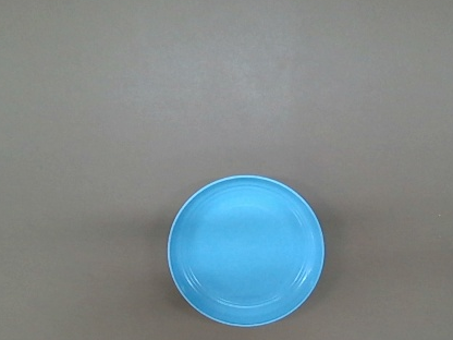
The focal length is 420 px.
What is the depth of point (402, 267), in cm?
56.1
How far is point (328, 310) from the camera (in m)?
0.57
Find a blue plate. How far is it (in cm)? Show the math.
Pixel: (245, 237)
Endpoints: (168, 251), (323, 251)
Span in pixels = 323 − 168 = 155 px
Physical span ≈ 19.7 cm
Depth = focal length × physical span / span in pixels = 420 × 19.7 / 155 = 53.4 cm
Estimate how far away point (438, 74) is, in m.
0.52
